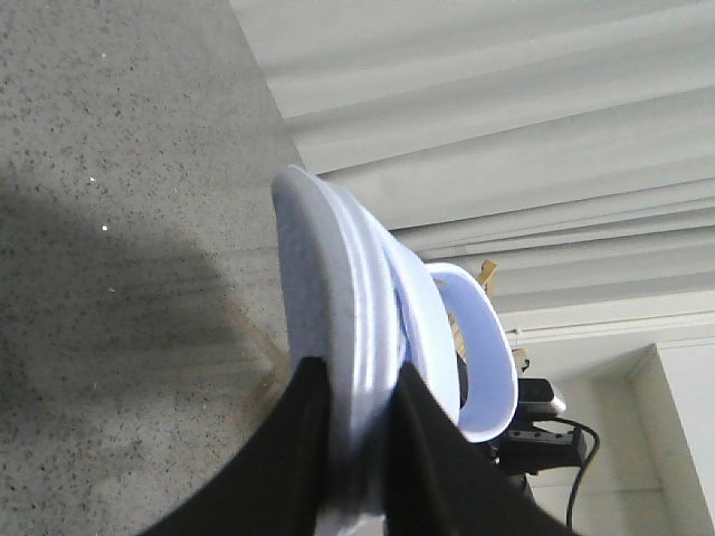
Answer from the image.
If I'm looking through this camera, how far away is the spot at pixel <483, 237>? ~104.0 centimeters
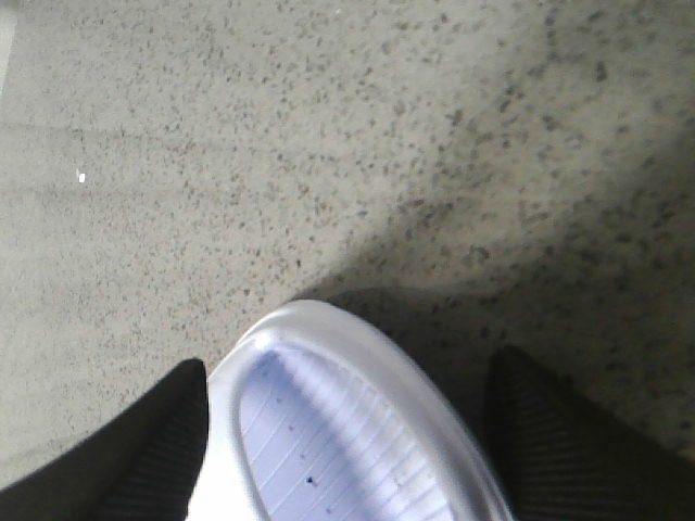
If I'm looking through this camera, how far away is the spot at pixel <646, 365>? ~10.6 centimeters
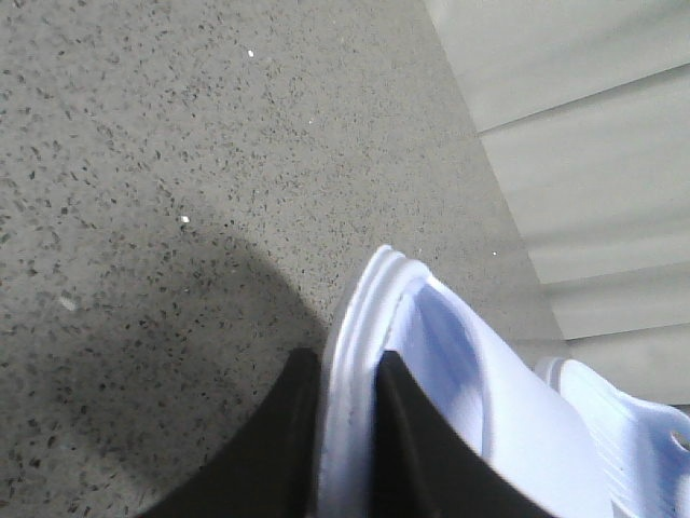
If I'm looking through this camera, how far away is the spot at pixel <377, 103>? ~38.1 centimeters
